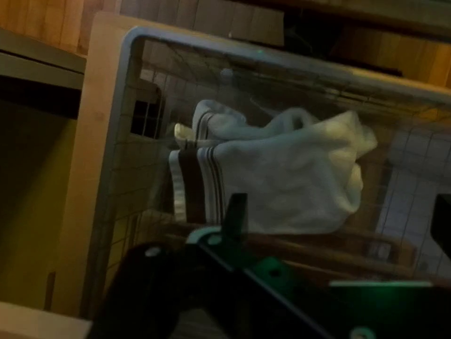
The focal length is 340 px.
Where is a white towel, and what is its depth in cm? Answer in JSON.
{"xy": [284, 161], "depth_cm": 49.3}
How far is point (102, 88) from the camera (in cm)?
38.2
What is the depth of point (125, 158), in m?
0.425
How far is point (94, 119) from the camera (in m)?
0.387
